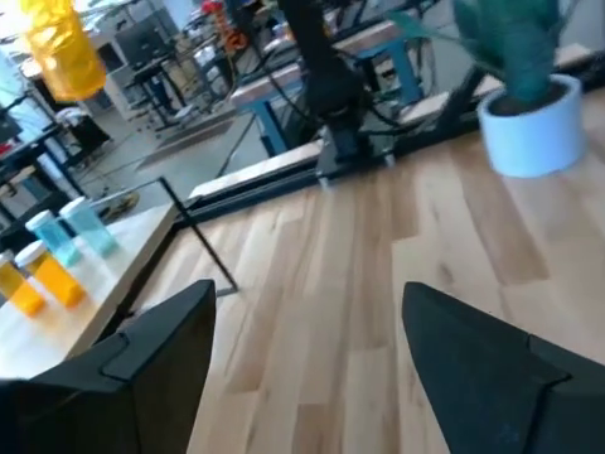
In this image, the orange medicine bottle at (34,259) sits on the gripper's left.
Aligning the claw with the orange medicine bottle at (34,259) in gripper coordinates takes 8.9 inches to the left and 3.5 inches down.
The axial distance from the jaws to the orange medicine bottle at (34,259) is 9.0 inches.
